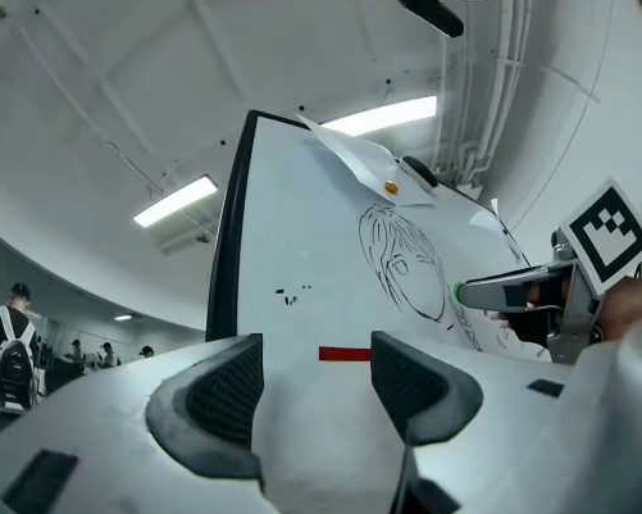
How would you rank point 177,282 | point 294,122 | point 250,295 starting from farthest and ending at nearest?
point 177,282 > point 294,122 > point 250,295

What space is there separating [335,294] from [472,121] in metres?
3.060

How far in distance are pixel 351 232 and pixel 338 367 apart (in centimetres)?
14.7

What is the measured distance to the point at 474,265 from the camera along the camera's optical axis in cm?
33.6

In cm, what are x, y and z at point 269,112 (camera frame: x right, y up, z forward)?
(-59.8, 168.1, 185.9)

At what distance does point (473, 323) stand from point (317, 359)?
245 mm

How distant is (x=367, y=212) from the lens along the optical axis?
0.267 meters

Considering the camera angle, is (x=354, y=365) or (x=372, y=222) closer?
(x=354, y=365)

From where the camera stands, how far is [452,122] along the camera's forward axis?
193.0 centimetres

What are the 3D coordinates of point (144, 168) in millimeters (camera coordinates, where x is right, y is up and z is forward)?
(-2512, 1204, 1986)

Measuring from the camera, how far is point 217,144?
2042 mm

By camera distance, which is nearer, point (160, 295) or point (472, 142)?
point (472, 142)

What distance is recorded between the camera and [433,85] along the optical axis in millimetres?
1674

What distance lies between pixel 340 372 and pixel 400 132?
2907mm

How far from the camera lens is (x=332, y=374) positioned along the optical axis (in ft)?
0.439

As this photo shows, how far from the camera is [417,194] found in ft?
1.273

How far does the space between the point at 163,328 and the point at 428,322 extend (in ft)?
17.693

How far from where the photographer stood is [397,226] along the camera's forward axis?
0.927ft

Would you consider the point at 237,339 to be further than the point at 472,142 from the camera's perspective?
No

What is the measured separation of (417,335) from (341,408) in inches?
4.28

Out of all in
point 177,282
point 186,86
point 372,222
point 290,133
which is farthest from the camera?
point 177,282

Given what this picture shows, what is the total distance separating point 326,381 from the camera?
129mm

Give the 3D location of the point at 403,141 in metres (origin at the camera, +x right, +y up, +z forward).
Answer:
(1.161, 1.598, 2.322)
